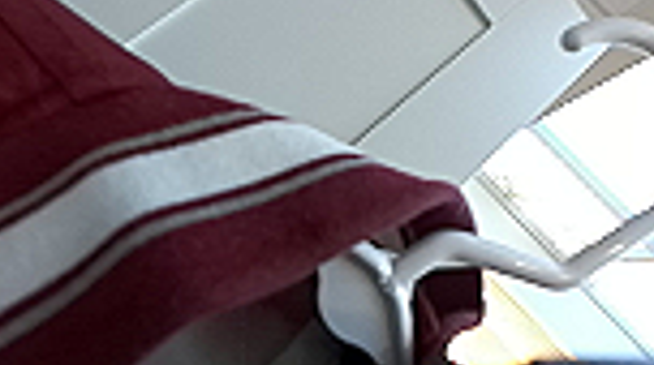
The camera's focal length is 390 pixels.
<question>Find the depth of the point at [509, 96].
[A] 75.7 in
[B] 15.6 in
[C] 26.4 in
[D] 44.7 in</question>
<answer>[B]</answer>
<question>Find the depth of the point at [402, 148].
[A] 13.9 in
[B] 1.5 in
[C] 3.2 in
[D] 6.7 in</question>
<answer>[A]</answer>
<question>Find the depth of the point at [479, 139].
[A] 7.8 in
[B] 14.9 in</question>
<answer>[B]</answer>
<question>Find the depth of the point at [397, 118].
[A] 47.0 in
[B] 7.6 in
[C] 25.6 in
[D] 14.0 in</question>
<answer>[D]</answer>
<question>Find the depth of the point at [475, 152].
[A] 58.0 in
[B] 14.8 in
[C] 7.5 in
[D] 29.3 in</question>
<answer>[B]</answer>
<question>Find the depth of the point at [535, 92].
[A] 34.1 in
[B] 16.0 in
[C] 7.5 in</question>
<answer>[B]</answer>
